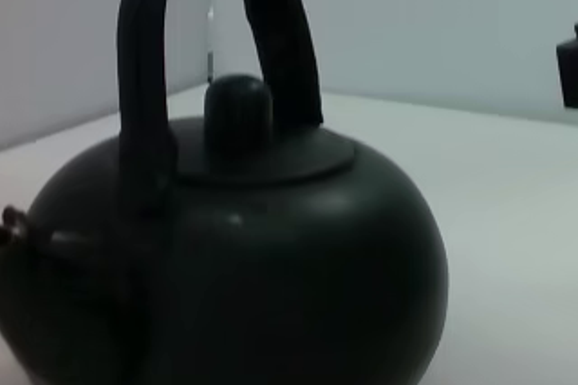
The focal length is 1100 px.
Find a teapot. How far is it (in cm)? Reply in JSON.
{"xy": [230, 297], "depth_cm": 28.7}
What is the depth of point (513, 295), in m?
0.462
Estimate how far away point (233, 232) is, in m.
0.294
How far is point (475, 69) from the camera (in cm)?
79.7
